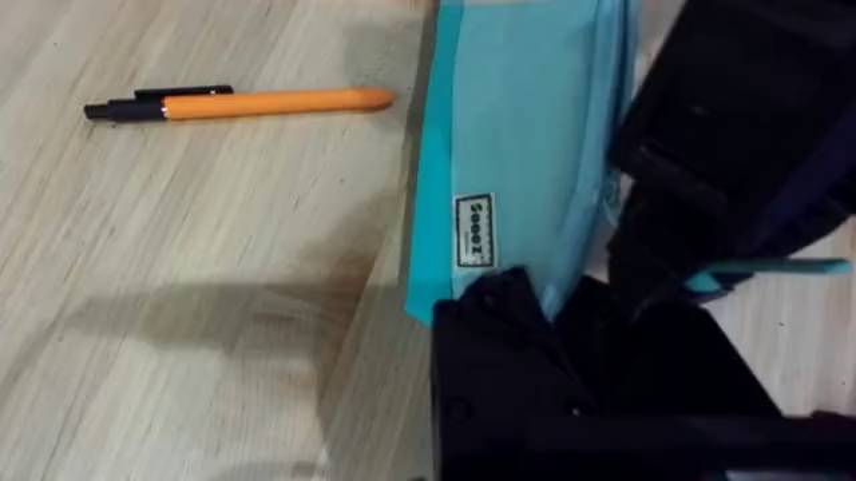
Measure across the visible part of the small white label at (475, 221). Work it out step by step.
Actual span ≈ 2.9 cm
Edge pixels: (475, 195), (475, 266)
Span in the image = 266 - 195 = 71 px
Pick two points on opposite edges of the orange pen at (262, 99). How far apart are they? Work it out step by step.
Actual span ≈ 14.5 cm
Edge pixels: (84, 108), (393, 93)
Span in the image = √((393 - 84)² + (108 - 93)²) = 309 px
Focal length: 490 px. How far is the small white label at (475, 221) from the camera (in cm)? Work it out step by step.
Distance from the camera = focal length · actual span / span in the image = 490 · 2.9 / 71 = 20.0 cm
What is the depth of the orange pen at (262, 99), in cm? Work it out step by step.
Distance from the camera = focal length · actual span / span in the image = 490 · 14.5 / 309 = 23.0 cm
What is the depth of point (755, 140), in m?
0.092
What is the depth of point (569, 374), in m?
0.133
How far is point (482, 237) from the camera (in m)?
0.196
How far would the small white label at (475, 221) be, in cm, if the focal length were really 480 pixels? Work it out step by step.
Distance from the camera = focal length · actual span / span in the image = 480 · 2.9 / 71 = 19.6 cm
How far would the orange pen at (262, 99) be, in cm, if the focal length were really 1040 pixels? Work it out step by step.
Distance from the camera = focal length · actual span / span in the image = 1040 · 14.5 / 309 = 48.8 cm
